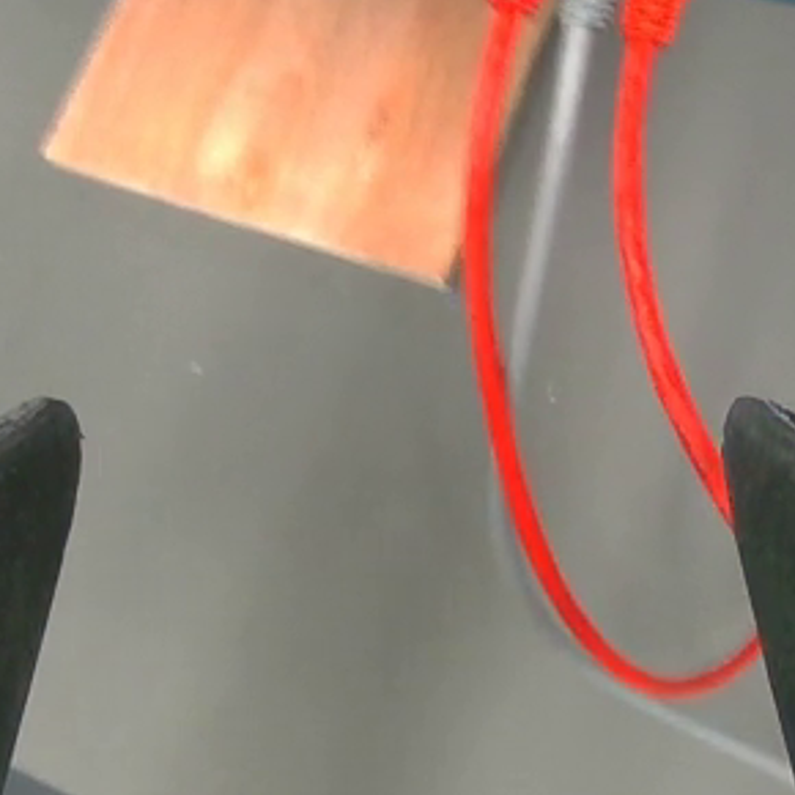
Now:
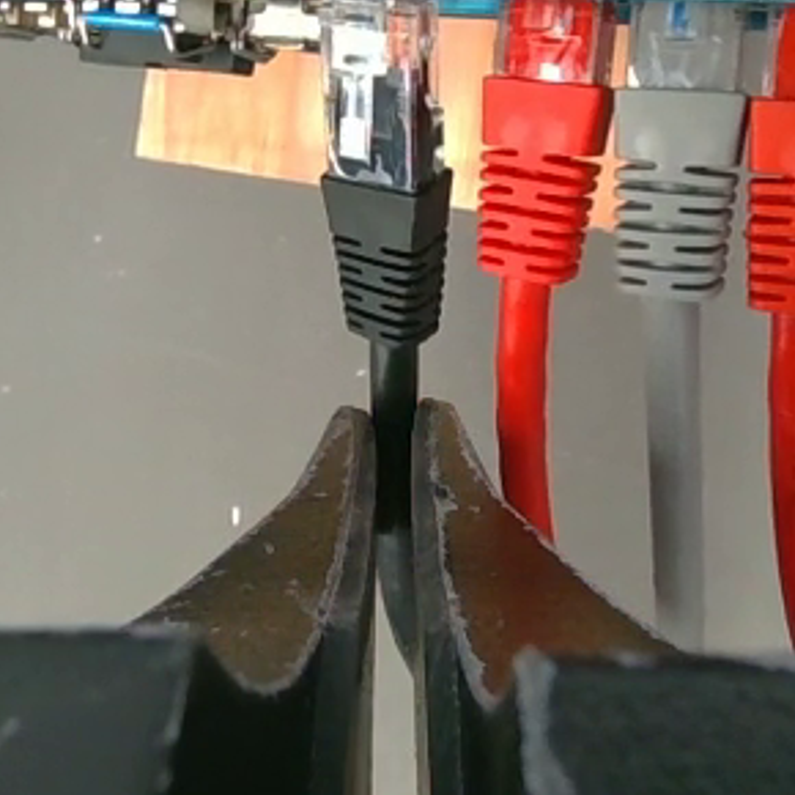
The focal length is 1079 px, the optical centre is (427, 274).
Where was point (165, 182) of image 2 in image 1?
[64, 188]
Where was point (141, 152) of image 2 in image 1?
[50, 158]
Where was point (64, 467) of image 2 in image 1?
out of view
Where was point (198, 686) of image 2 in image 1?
on the gripper
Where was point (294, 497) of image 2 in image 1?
on the gripper
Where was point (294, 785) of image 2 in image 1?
on the gripper
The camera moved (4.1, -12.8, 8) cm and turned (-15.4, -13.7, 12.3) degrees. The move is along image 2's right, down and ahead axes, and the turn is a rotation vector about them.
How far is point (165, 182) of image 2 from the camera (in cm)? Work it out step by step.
Same point in image 1: (64, 188)
Lens distortion: small
Without the rotation = (64, 188) rotated by (15.4, 13.7, -12.3) degrees = (282, -50)
Shift in y = -50 − 182 = -232 px
Pixels from centre = -50 − 274 = -324 px
Depth = (focal length × move down − pixels from centre × move ahead) ÷ shift = (1079 × (-12.8) − (-324) × 8) ÷ (-232) = (-13811.2 − (-2592)) ÷ (-232) = -11219.2 ÷ (-232) = 48.4 cm
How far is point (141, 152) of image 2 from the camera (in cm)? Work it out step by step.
Same point in image 1: (50, 158)
Lens distortion: small
Without the rotation = (50, 158) rotated by (15.4, 13.7, -12.3) degrees = (261, -77)
Shift in y = -77 − 152 = -229 px
Pixels from centre = -77 − 274 = -351 px
Depth = (focal length × move down − pixels from centre × move ahead) ÷ shift = (1079 × (-12.8) − (-351) × 8) ÷ (-229) = (-13811.2 − (-2808)) ÷ (-229) = -11003.2 ÷ (-229) = 48.0 cm
